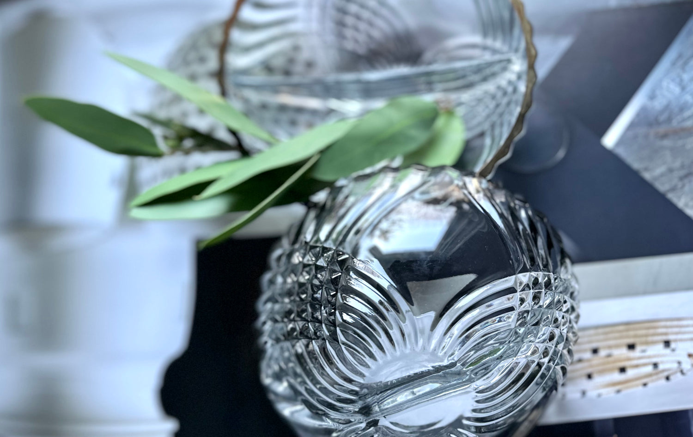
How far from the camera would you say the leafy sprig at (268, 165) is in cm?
approximately 31.3cm

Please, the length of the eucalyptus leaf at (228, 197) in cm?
approximately 8.4cm

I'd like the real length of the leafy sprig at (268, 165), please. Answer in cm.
approximately 18.7cm

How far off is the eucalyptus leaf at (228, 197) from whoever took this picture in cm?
approximately 32.7cm

